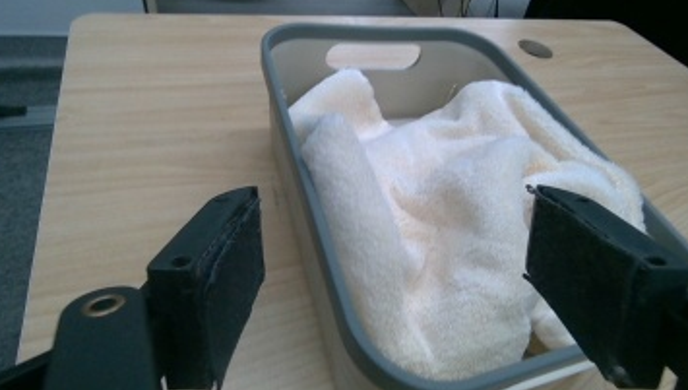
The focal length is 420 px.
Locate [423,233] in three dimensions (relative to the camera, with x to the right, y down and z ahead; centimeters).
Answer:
(4.4, 2.1, 23.3)

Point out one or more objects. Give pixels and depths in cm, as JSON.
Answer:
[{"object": "towel", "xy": [446, 227], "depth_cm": 22.4}]

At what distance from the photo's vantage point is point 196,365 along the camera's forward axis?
7.1 centimetres

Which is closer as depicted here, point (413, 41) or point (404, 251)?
point (404, 251)

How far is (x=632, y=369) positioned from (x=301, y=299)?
0.689 feet

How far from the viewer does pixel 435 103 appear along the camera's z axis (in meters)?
0.39

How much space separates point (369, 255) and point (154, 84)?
291mm

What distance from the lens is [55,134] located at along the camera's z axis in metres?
0.32

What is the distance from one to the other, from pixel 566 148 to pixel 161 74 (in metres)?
0.34

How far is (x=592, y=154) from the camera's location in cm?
25.8

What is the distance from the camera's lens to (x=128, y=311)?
0.06m

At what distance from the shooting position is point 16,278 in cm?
82.9

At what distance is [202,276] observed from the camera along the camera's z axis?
0.07 m

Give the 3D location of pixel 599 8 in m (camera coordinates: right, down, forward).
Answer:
(0.734, -0.534, 1.176)

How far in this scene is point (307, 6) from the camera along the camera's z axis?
182.3 centimetres

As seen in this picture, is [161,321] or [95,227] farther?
[95,227]

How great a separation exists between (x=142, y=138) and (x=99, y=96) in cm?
6.6

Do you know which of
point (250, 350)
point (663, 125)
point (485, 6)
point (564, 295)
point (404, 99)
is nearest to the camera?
point (564, 295)
